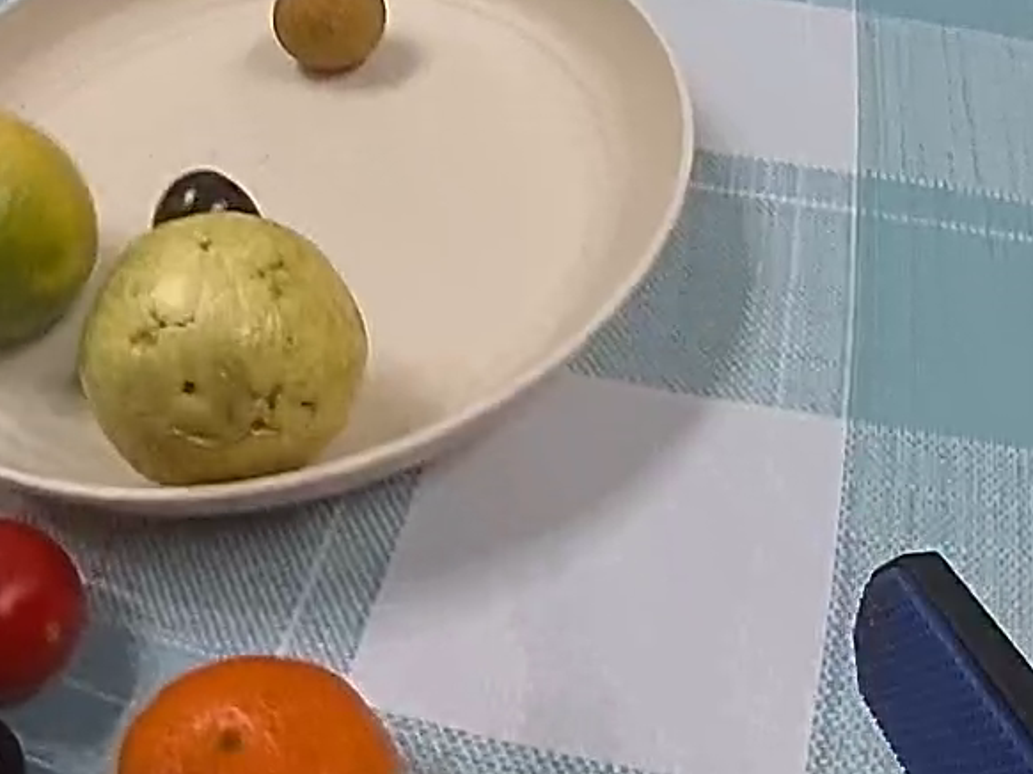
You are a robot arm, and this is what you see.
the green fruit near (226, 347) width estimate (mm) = 47
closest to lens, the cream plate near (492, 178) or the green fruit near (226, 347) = green fruit
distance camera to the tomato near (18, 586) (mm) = 162
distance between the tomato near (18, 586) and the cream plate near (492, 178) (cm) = 14.0
